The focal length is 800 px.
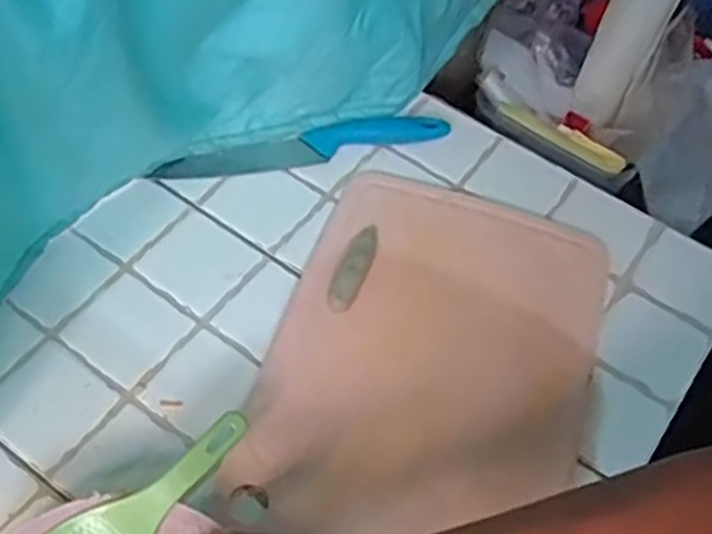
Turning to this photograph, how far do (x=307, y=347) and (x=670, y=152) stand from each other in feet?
1.363

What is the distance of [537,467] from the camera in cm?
58.0

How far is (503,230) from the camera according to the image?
0.703 meters

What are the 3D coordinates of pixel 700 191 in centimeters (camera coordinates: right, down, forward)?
(32.2, -7.0, 77.6)

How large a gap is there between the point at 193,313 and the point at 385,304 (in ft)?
0.504

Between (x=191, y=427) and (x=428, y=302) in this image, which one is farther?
(x=428, y=302)

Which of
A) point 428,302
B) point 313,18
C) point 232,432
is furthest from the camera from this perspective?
point 428,302

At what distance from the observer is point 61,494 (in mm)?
536

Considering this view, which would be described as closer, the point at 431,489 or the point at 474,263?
the point at 431,489

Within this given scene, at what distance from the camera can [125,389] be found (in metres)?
0.585

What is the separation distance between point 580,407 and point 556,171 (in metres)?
0.241

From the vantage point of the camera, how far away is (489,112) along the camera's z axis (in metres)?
0.815

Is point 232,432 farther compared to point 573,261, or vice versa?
point 573,261

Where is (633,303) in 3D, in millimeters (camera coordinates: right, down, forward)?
(229, 31, 678)

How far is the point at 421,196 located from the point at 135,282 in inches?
10.13

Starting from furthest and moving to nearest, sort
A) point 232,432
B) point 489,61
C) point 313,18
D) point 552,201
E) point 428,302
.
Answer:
point 489,61 → point 552,201 → point 428,302 → point 313,18 → point 232,432

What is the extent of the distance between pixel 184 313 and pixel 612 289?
35.6 cm

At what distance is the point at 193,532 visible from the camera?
49.8cm

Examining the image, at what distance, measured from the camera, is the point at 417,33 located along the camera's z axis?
0.697 m

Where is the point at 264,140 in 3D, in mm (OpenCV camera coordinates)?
(-83, -114, 725)

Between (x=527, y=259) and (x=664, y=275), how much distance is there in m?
0.118

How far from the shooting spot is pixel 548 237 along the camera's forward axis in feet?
2.307

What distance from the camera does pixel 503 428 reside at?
1.952ft
